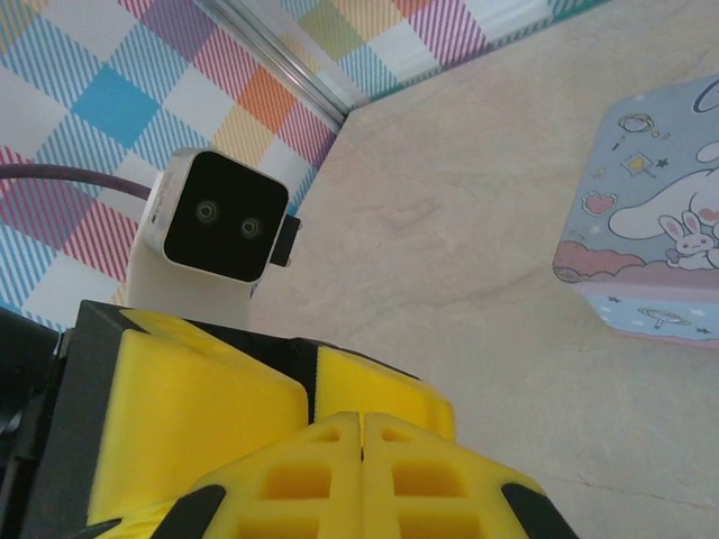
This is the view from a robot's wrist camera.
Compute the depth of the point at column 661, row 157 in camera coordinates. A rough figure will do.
Maybe 23 centimeters.
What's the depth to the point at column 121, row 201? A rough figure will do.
Somewhere near 64 centimeters.
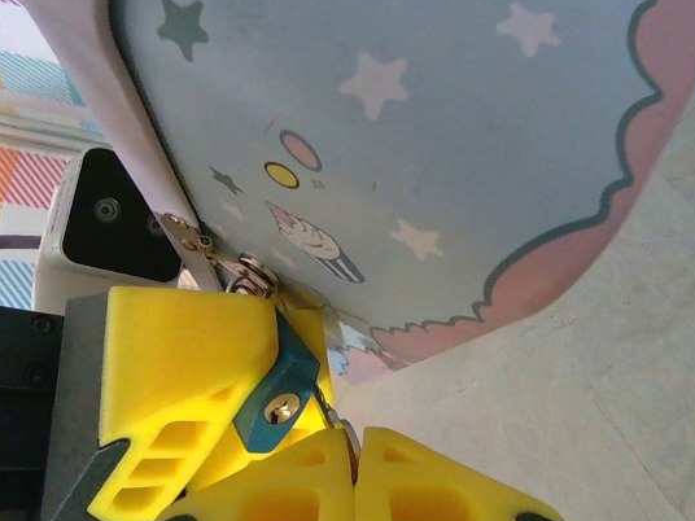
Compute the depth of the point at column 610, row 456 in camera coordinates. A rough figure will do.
Maybe 15 centimeters.
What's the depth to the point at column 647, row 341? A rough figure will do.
Somewhere near 15 centimeters.
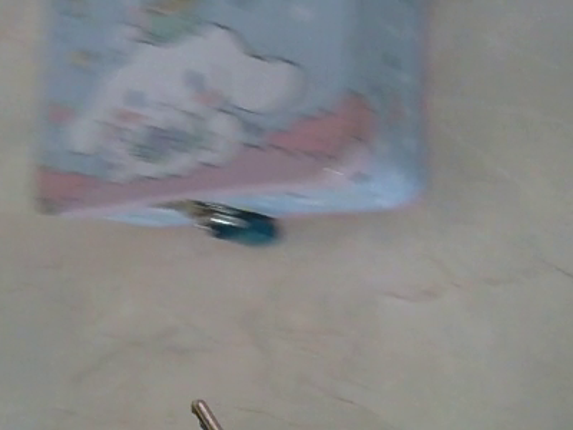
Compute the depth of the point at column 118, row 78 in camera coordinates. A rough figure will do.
Maybe 25 centimeters.
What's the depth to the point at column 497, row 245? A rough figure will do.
Somewhere near 23 centimeters.
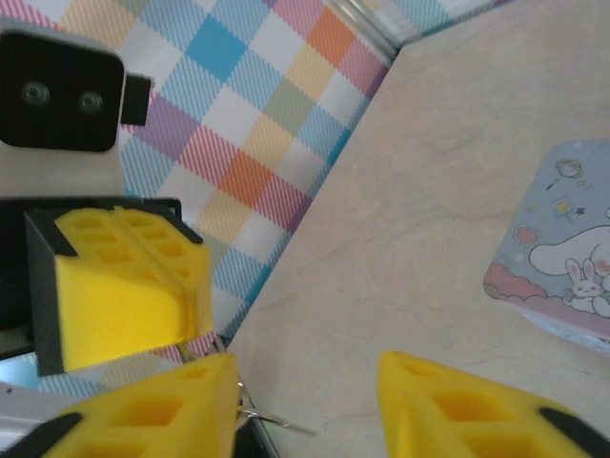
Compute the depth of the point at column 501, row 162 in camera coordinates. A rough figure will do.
Maybe 41 centimeters.
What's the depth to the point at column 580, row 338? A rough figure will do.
Somewhere near 24 centimeters.
